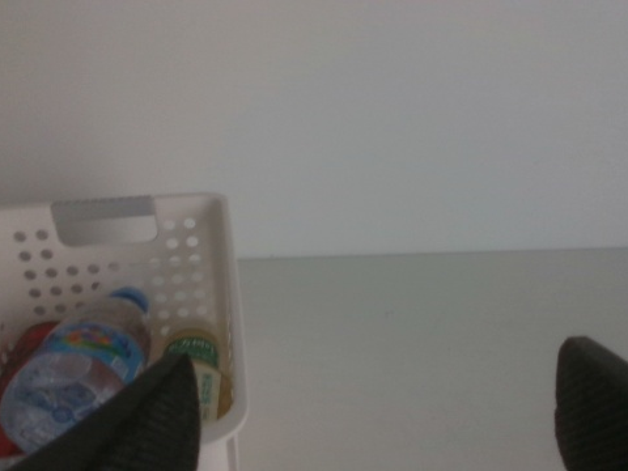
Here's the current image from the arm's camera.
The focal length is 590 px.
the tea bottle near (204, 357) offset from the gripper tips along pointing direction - 11.3 in
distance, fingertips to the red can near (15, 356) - 16.7 in
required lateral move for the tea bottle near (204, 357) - left
